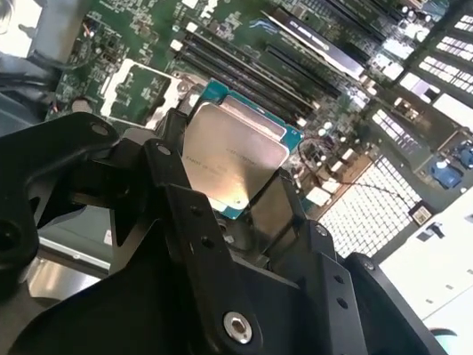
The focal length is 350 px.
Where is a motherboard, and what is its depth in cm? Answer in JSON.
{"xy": [292, 31], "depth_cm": 25.7}
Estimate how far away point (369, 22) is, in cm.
32.0
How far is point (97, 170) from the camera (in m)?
0.100
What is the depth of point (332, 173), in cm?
38.4
